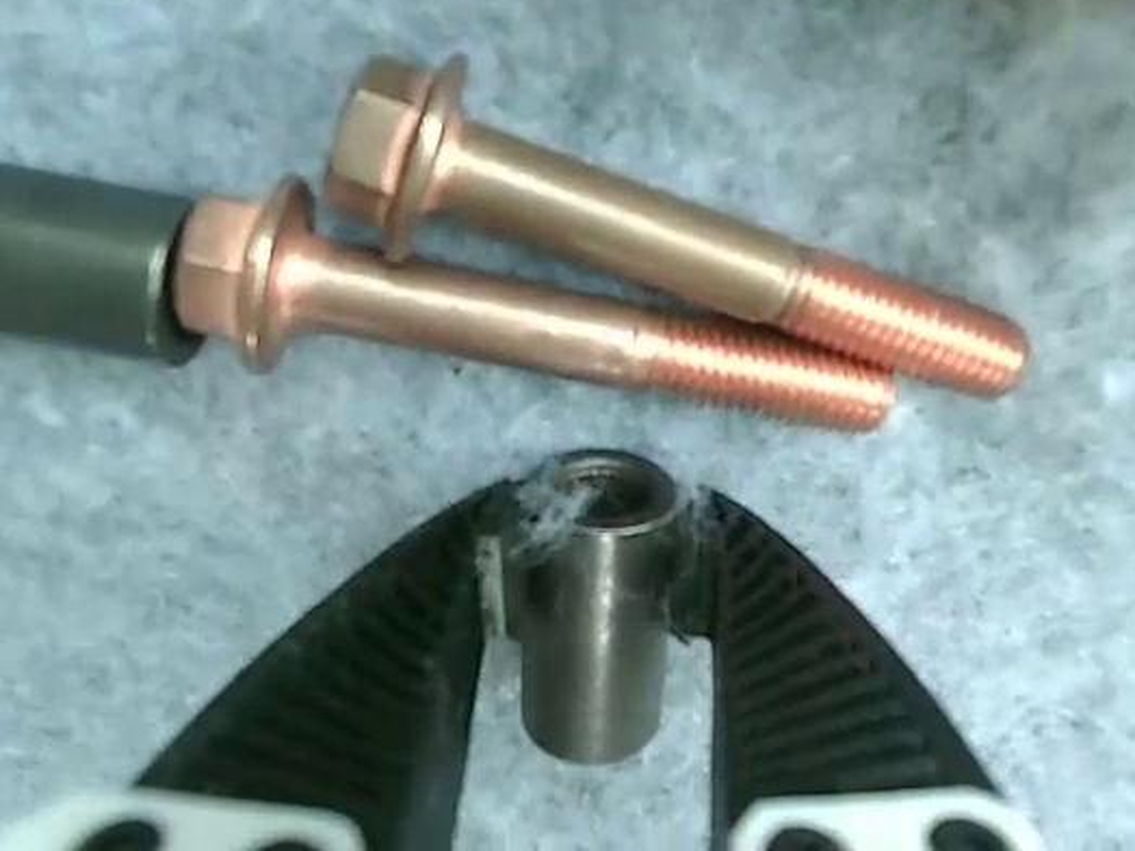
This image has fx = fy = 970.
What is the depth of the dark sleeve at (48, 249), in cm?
9.6
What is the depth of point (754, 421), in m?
0.115
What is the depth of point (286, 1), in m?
0.097
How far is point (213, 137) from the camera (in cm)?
10.3
